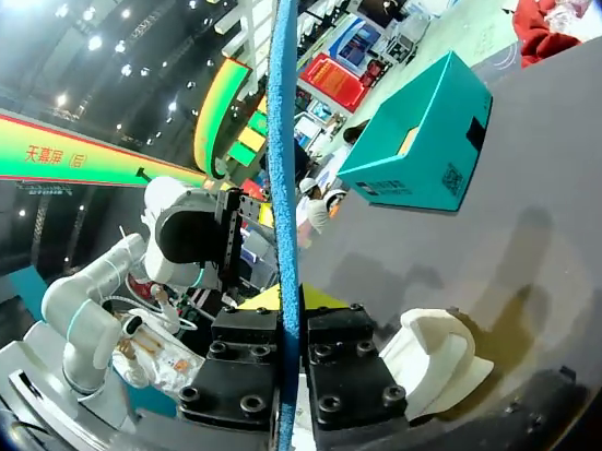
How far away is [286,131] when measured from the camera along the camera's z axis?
0.237 ft

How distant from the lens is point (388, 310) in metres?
0.350

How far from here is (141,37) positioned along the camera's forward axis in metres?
3.022

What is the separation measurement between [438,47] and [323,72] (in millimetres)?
4685

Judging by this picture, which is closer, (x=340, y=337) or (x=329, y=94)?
(x=340, y=337)

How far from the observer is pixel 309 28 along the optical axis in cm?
634.4

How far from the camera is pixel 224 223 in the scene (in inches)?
10.48

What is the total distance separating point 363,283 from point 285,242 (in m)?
0.427

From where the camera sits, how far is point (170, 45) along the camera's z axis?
12.971ft

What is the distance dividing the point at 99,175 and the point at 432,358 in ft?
23.246

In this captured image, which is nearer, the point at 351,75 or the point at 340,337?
the point at 340,337

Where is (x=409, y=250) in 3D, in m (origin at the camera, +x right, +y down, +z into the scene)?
(0.200, 0.050, 0.396)

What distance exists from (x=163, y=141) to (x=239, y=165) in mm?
2858

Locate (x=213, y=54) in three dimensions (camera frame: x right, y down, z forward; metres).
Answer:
(-2.795, -5.429, 5.534)

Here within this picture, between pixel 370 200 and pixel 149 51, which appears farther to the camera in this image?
pixel 149 51

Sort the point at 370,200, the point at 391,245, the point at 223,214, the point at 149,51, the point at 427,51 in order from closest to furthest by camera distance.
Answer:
the point at 223,214, the point at 391,245, the point at 370,200, the point at 427,51, the point at 149,51

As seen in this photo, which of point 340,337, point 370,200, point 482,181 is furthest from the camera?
point 370,200

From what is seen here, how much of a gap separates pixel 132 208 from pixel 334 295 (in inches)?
304.12

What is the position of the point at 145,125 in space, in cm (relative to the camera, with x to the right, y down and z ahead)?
(-456.0, -283.6, 521.1)

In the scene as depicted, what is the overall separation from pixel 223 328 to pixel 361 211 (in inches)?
26.52

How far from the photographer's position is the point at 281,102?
6.9cm

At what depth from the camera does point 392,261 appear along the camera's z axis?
0.422 metres

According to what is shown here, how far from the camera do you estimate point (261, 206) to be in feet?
0.770
